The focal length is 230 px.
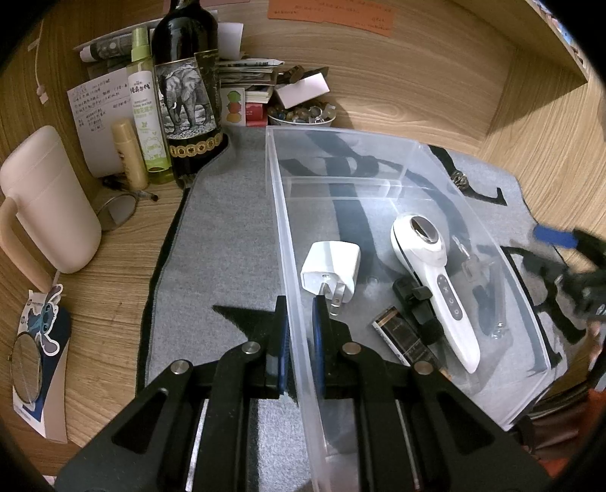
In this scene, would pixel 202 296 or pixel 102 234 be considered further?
pixel 102 234

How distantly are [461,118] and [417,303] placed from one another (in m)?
0.48

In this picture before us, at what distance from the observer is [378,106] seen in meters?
0.37

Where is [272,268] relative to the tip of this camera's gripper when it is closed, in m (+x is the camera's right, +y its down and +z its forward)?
(-0.024, -0.016, 0.057)

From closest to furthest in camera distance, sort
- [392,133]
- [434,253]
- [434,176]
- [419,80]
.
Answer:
[434,253] < [434,176] < [419,80] < [392,133]

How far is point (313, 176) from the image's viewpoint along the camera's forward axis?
23.5 centimetres

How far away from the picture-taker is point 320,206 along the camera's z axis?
23.7 centimetres

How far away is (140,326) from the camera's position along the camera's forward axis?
0.491ft

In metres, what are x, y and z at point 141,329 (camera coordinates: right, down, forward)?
(-0.130, 0.068, 0.147)

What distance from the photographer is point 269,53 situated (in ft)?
0.92

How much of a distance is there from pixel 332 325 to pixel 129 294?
18.5 cm

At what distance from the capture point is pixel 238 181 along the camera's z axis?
0.25 metres

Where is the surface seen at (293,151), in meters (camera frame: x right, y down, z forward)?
(-0.009, -0.088, 0.206)

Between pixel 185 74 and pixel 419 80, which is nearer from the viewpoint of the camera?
pixel 185 74

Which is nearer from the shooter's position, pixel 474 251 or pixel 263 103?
pixel 474 251

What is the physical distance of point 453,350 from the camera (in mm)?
140

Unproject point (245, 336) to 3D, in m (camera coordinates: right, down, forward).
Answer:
(-0.040, 0.063, 0.150)

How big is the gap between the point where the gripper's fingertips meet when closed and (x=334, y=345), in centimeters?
5.1

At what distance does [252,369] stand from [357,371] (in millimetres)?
35

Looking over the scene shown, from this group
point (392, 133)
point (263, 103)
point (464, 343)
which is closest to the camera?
point (464, 343)

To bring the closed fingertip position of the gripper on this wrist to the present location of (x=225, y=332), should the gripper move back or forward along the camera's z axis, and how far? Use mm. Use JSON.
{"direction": "forward", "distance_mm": 20}

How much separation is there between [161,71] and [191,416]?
253mm

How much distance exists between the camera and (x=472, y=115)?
0.37 meters

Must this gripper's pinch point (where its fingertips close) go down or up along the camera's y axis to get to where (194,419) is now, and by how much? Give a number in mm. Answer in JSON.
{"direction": "down", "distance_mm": 19}

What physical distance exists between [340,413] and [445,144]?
55.6 cm

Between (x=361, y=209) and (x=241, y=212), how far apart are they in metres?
0.12

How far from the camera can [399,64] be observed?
11.80 inches
